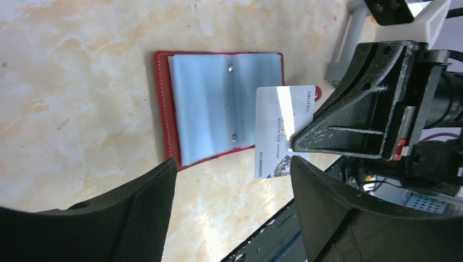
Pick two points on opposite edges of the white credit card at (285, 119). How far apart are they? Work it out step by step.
Real size ≈ 8.3 cm
Opposite edges: (285, 175), (286, 86)
Size in pixels = √((286 - 285)² + (175 - 86)²) = 89 px
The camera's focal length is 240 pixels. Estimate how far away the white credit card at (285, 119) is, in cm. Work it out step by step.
Distance from the camera = focal length · real size / size in pixels = 240 · 8.3 / 89 = 22.4 cm
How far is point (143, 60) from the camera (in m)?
0.187
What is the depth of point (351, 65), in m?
0.223
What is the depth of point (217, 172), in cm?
25.0
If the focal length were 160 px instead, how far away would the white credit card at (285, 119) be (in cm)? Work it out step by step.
Distance from the camera = focal length · real size / size in pixels = 160 · 8.3 / 89 = 14.9 cm
